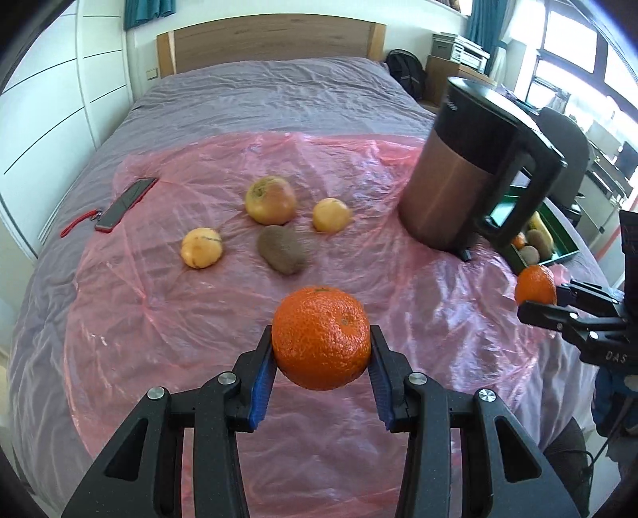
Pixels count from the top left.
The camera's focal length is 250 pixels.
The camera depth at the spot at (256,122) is 550 mm.
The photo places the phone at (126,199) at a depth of 369 mm.
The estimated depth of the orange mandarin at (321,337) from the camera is 89 mm.
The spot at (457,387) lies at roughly 199 mm from the camera.
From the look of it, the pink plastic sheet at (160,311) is 232 mm from the camera.
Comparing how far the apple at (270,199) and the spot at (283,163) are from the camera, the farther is the spot at (283,163).
